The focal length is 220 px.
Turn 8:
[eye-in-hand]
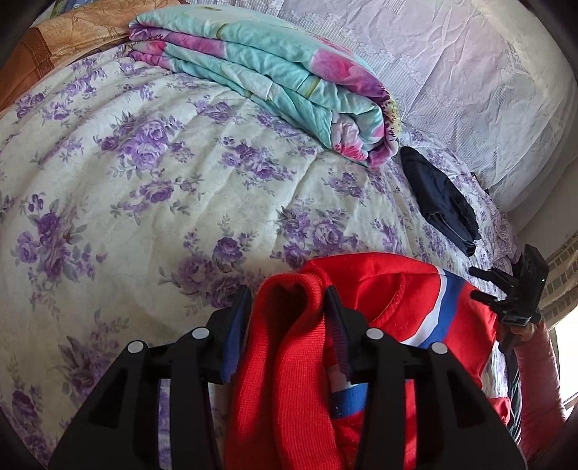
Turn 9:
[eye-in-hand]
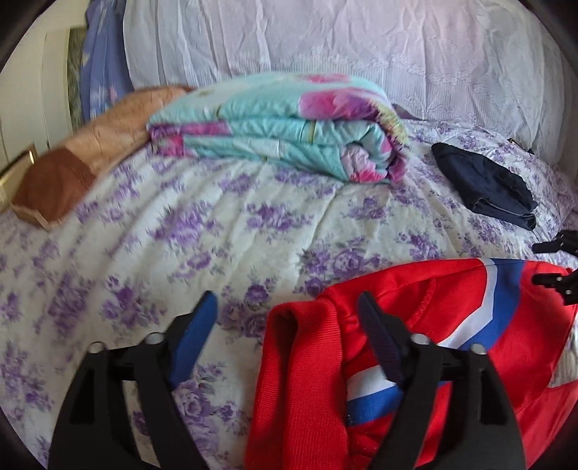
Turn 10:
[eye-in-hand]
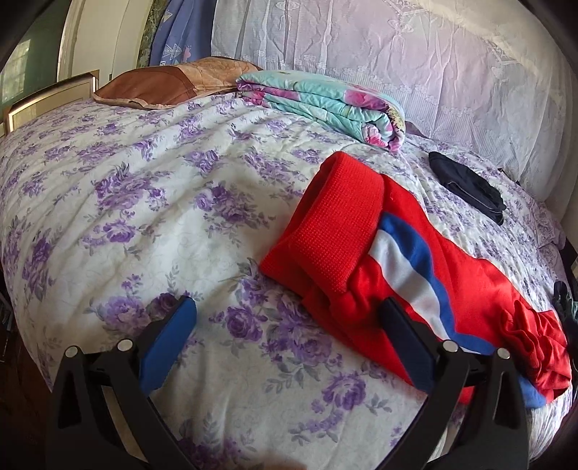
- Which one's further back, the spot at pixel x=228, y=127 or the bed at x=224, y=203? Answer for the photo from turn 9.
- the spot at pixel x=228, y=127
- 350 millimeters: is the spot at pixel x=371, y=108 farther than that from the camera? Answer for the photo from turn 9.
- no
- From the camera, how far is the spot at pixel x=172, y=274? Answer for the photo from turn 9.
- ~162 millimeters
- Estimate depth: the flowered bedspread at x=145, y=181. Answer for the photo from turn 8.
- ~113 millimeters
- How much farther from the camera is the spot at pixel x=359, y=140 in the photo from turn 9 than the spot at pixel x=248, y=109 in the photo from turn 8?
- 40 millimeters
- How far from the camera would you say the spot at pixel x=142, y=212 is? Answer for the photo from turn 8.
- ~105 millimeters
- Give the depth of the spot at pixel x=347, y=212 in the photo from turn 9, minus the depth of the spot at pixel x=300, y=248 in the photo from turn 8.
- 78 millimeters
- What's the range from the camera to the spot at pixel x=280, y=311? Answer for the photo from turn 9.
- ~122 millimeters
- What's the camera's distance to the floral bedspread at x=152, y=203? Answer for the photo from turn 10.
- ~137 millimeters
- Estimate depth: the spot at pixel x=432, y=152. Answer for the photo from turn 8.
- ~522 millimeters
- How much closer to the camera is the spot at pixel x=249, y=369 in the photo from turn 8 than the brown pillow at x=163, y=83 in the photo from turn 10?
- 270 millimeters
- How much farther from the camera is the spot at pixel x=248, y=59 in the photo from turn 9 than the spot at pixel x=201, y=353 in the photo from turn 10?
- 419 millimeters
